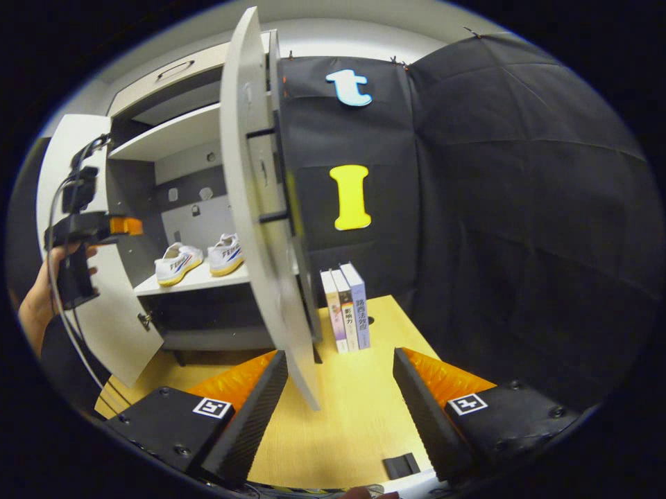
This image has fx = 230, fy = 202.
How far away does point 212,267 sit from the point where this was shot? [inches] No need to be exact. approximately 18 in
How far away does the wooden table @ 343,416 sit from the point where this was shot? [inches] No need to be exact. approximately 14 in
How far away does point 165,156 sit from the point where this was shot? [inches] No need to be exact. approximately 22 in
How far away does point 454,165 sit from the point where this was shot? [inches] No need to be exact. approximately 29 in
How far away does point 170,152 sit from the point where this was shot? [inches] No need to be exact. approximately 21 in
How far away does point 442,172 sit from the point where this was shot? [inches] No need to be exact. approximately 32 in
